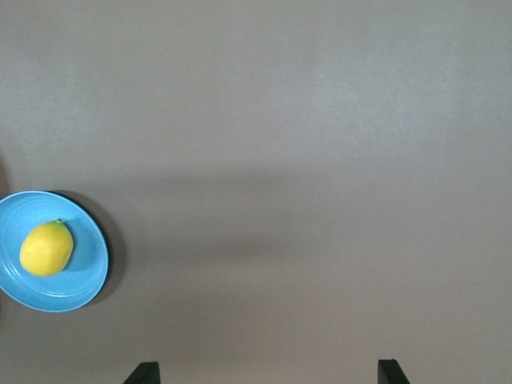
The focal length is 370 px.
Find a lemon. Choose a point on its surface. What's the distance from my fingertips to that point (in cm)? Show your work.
Where the fingertips would meet: at (270, 365), depth: about 16.4 cm
Lemon: at (46, 249), depth: about 53.1 cm
Ahead = object depth - fingertip depth = 53.1 - 16.4 = 36.7 cm
Right of the fingertips: about -34.9 cm
Down from the fingertips: about -3.2 cm
Straight-line distance = sqrt(ahead^2 + right^2 + down^2) = sqrt(36.7^2 + (-34.9)^2 + (-3.2)^2) = 50.7 cm
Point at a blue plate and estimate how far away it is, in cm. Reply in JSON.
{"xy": [89, 280], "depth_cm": 59.2}
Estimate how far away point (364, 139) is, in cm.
54.0
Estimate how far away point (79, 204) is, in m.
0.576
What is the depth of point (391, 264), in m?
0.586
